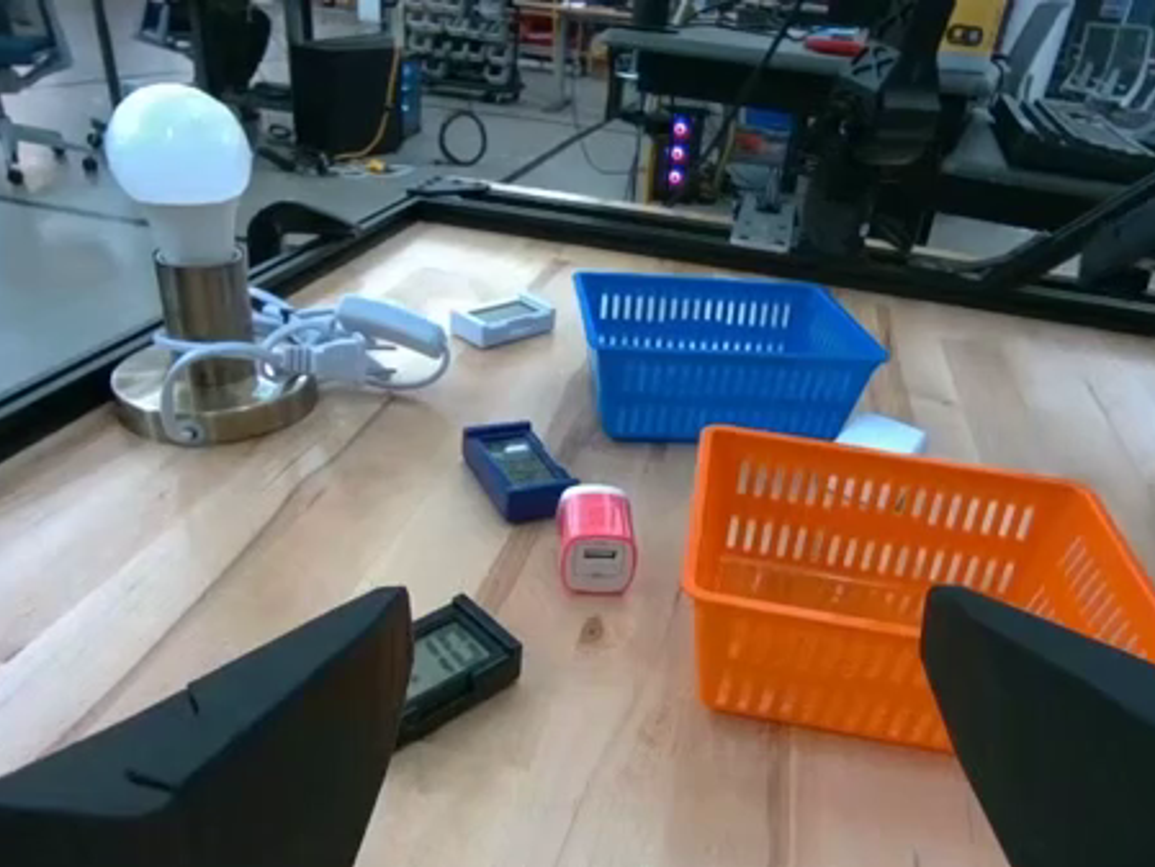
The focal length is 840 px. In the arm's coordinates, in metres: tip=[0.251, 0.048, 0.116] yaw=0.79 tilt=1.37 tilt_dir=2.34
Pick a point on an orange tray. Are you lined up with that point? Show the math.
Orange tray: pixel (834, 526)
Going straight down, the gripper lands: below the image
Error right in the image ≈ 0.090 m
Error up in the image ≈ 0.183 m
Image right, in the arm's axes = (cos(yaw), sin(yaw)) = (cos(0.79), sin(0.79)) = (0.704, 0.710)
Image up, in the arm's axes = (-sin(yaw), cos(yaw)) = (-0.710, 0.704)
Move = error right * image right + error up * image up = 0.090 * (0.704, 0.710) + 0.183 * (-0.710, 0.704) = (-0.067, 0.193) m
Target = tip + move = (0.251, 0.048) + (-0.067, 0.193) = (0.184, 0.241) m
Distance to move = sqrt((-0.067)^2 + 0.193^2) = 0.204 m
Lined up (within 0.02 m)? 0.204 >= 0.02, so no
